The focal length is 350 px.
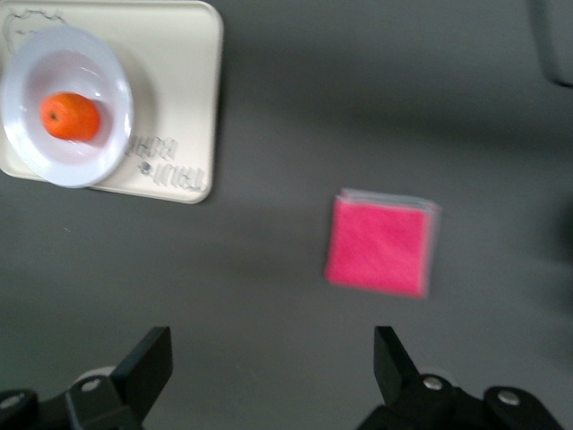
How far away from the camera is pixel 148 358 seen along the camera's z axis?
12.7 centimetres

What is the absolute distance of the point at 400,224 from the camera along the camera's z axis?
42.0 cm

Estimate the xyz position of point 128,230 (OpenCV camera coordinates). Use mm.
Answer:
(-250, 22, 536)

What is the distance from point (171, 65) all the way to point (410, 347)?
50.5 cm

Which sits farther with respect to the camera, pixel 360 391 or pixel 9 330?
pixel 9 330

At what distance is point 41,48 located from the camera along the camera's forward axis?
49.5 centimetres

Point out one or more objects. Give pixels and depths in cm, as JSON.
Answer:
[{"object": "plate", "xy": [107, 151], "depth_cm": 51.5}, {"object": "orange", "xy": [69, 117], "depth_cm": 46.5}]

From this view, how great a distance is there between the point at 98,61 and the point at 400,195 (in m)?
0.451

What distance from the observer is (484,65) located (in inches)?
15.51

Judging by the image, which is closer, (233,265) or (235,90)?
(235,90)

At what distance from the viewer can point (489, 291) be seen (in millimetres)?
429

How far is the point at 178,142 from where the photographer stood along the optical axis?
0.492 m

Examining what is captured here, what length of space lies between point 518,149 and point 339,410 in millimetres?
421

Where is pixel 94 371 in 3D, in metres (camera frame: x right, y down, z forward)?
(-0.335, 0.267, 0.591)

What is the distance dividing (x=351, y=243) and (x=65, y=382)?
0.568 m

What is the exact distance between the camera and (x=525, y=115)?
392mm

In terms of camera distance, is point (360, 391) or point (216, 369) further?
point (216, 369)

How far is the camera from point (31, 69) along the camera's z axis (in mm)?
505
